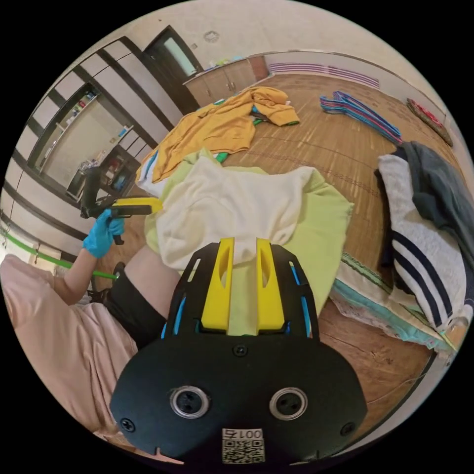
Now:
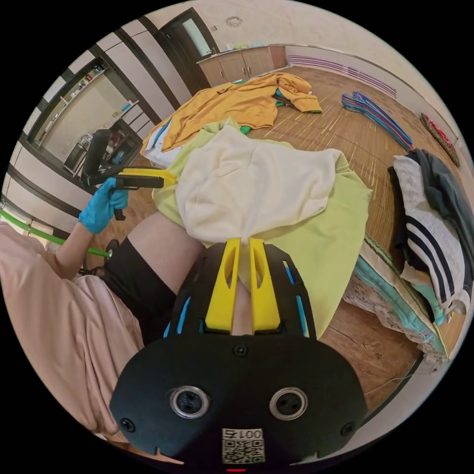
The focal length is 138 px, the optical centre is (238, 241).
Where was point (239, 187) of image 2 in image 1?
[211, 223]
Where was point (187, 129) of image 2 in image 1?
[173, 159]
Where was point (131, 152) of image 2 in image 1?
[131, 177]
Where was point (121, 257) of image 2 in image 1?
[120, 288]
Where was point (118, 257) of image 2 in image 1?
[117, 288]
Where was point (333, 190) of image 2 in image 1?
[303, 214]
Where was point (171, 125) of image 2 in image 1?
[158, 156]
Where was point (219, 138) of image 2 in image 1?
[195, 171]
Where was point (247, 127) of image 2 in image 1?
[224, 153]
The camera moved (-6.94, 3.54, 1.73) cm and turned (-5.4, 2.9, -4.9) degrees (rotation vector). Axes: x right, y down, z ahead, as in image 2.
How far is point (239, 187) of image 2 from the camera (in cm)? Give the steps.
Same point in image 1: (211, 223)
Lens distortion: small
With the camera's turn undone = (211, 223) rotated by (5.4, -2.9, 4.9) degrees = (205, 207)
Disparity in x = 205 - 239 = -34 px
Pixels from centre = 205 - 238 = -33 px
Depth = (focal length × move right - pixels from centre × move ahead) / disparity = (138 × (-6.94) - (-33) × 1.73) / (-34) = (-957.72 - (-57.09)) / (-34) = -900.63 / (-34) = 26.5 cm
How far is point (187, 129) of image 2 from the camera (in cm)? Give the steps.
Same point in image 1: (173, 159)
Lens distortion: too large to triangulate
Depth ≈ 45.4 cm
